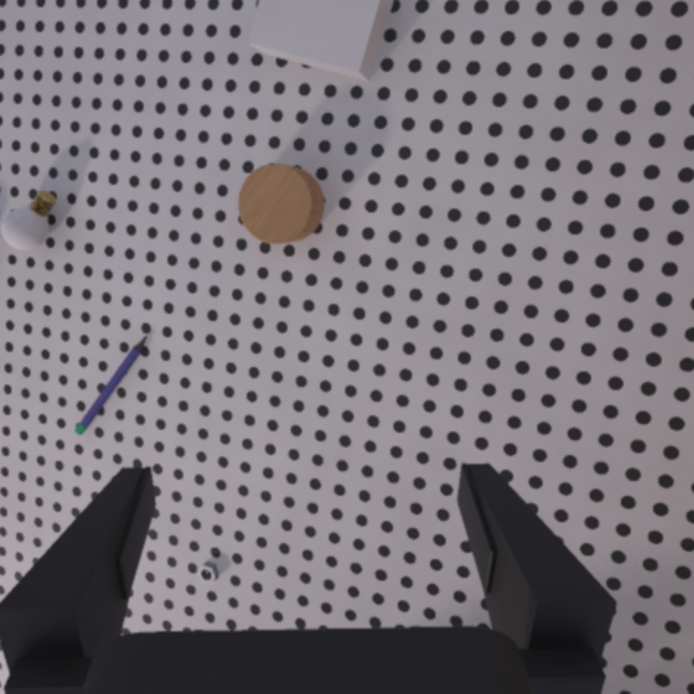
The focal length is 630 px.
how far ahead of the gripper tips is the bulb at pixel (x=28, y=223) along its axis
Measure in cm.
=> about 31.8 cm
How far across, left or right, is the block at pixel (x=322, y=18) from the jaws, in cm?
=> right by 1.0 cm
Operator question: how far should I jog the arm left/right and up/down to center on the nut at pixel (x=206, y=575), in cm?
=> left by 7.7 cm, down by 28.3 cm
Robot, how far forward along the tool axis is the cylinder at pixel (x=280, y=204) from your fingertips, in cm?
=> about 26.2 cm
